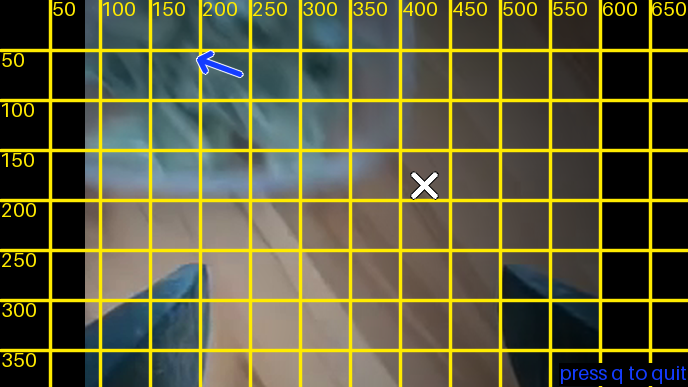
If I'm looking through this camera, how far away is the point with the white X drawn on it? Close to 9.1 inches.
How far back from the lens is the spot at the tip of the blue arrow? Roughly 8.2 inches.
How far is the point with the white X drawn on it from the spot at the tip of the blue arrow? Roughly 4.0 inches.
